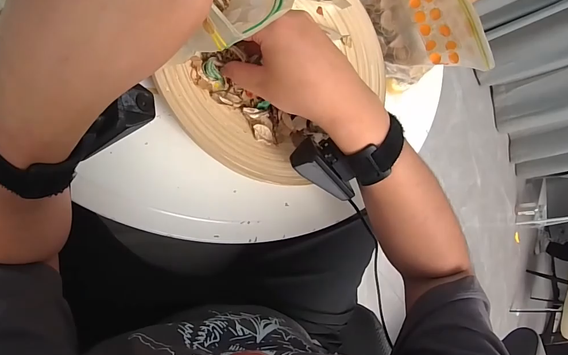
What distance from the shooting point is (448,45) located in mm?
374

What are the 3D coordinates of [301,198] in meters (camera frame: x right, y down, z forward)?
(0.020, 0.024, 0.400)

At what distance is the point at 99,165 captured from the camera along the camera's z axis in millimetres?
284

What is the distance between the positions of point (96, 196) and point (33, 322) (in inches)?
5.19

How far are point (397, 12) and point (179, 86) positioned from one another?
1.013 ft

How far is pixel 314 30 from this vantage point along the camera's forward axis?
0.262m

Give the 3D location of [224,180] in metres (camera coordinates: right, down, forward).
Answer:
(-0.059, 0.004, 0.352)

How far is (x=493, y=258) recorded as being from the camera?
1.913 m

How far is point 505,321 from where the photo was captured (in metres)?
1.997

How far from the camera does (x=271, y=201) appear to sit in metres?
0.379

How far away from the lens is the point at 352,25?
417 mm

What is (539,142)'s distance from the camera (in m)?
1.919

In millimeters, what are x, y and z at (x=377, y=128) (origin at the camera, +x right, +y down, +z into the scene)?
(75, -38, 275)

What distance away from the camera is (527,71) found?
1626 millimetres
